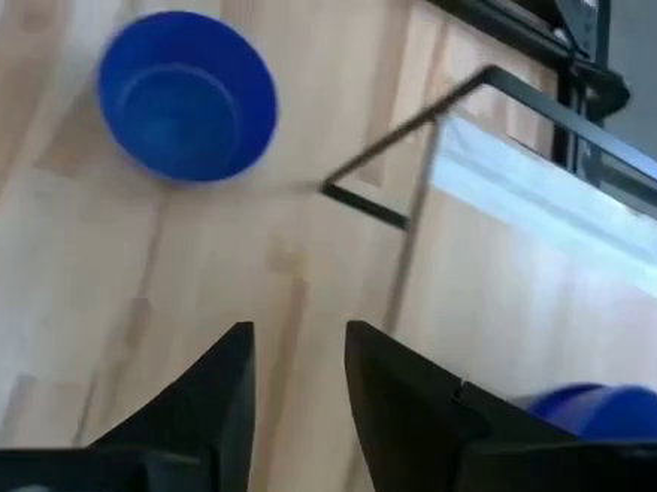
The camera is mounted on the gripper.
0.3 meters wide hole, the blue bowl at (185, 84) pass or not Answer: yes
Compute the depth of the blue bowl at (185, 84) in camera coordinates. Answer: 0.361 meters
